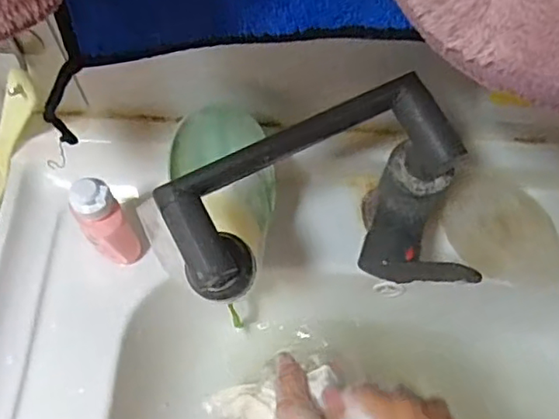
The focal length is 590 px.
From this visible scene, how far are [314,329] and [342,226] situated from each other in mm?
123

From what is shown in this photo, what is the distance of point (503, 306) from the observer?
1.884ft

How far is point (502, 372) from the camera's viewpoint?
56.9 cm

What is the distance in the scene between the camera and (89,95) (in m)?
0.51

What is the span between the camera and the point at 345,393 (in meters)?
0.40

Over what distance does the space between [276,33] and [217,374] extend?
39.8 cm

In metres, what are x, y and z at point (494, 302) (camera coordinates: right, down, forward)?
(0.208, 0.090, 0.578)

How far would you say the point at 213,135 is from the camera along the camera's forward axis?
48.6 cm

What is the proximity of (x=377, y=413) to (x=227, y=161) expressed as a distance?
7.35 inches

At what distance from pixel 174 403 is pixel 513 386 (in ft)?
1.04

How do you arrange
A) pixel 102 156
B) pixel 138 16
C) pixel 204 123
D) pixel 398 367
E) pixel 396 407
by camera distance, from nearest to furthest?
1. pixel 138 16
2. pixel 396 407
3. pixel 204 123
4. pixel 102 156
5. pixel 398 367

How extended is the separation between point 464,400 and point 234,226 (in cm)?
29.1

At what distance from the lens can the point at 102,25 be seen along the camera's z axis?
256 millimetres

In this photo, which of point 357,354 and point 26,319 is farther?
point 357,354

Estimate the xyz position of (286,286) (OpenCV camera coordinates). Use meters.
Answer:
(0.006, 0.073, 0.560)

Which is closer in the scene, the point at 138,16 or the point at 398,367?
the point at 138,16

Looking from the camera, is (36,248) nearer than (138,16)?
No

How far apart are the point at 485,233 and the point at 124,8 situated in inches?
14.79

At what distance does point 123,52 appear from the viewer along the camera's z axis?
0.27m

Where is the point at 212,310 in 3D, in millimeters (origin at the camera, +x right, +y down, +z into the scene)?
(-66, 100, 581)

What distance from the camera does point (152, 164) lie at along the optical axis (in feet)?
1.75

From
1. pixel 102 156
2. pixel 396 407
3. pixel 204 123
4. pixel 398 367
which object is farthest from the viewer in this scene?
pixel 398 367

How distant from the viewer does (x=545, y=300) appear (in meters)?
0.55
